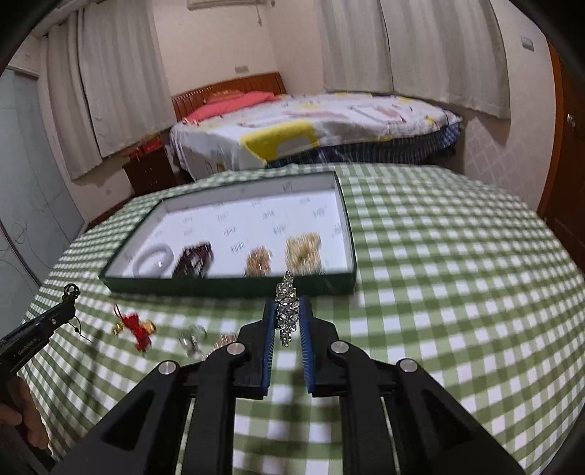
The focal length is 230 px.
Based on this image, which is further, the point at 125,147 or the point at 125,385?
the point at 125,147

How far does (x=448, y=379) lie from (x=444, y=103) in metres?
1.577

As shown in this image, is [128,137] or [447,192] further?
[128,137]

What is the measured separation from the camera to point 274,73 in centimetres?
213.6

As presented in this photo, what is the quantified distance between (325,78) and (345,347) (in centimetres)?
228.4

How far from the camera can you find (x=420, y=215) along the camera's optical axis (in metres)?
0.261

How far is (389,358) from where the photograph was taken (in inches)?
5.52

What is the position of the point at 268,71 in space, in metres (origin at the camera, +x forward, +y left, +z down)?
(2.126, 0.212, -2.220)

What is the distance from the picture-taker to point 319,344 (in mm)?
78

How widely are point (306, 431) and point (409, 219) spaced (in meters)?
0.262

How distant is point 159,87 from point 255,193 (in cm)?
229.3

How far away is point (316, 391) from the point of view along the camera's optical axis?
0.061m

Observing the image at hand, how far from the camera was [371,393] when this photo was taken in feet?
0.166

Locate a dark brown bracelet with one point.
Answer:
[194, 259]

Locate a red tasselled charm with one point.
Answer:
[137, 329]

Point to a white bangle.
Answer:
[154,258]

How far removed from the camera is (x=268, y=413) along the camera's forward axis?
12.6cm

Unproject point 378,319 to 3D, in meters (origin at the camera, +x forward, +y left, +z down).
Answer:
(0.168, -0.077, 0.057)

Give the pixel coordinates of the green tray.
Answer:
(227,287)

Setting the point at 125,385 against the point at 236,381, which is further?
the point at 125,385

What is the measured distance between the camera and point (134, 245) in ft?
0.999

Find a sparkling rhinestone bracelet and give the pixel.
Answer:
[287, 311]
